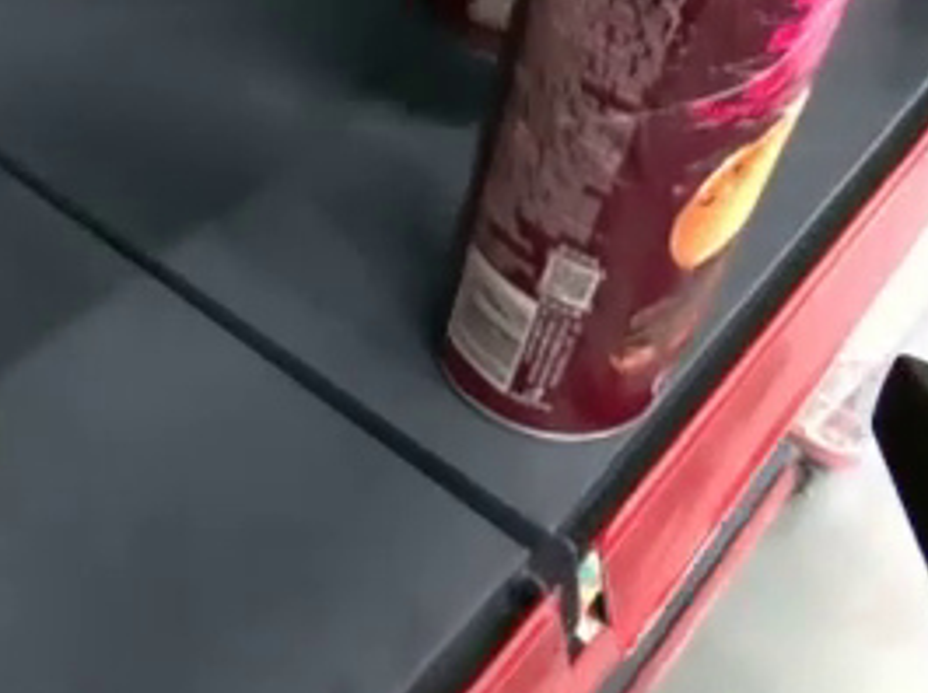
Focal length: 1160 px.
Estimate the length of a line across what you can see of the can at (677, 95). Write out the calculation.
Actual span ≈ 6.0 cm
Endpoints: (521, 34), (788, 138)
Apparent span = √((788 - 521)² + (138 - 34)²) = 287 px
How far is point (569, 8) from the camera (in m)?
0.23
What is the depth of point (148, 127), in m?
0.36
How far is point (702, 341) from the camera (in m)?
0.33
